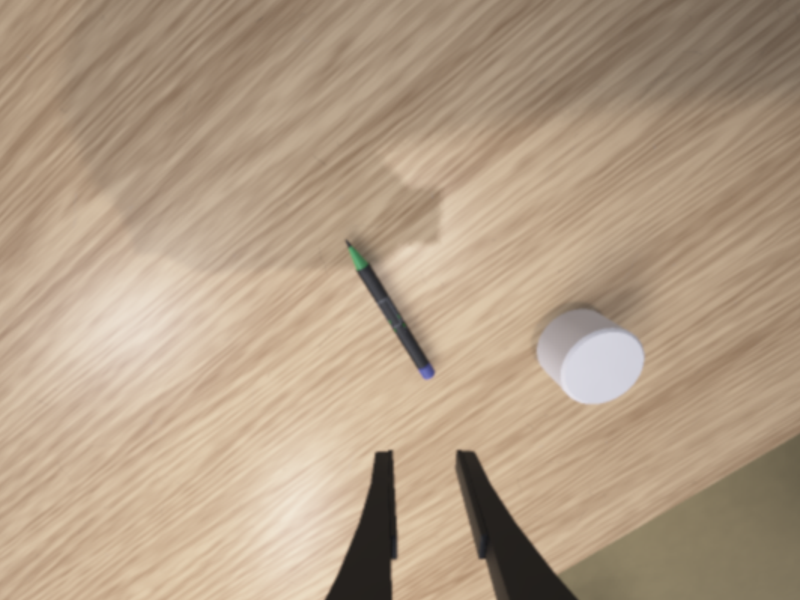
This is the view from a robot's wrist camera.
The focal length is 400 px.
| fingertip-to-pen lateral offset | 4 millimetres left |
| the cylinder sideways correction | 94 millimetres right |
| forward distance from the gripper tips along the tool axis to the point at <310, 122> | 117 millimetres |
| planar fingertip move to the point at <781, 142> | 188 millimetres right, then 77 millimetres up |
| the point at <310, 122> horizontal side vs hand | Left |
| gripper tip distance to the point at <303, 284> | 129 millimetres |
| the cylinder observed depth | 195 millimetres |
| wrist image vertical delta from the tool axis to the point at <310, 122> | 84 millimetres up |
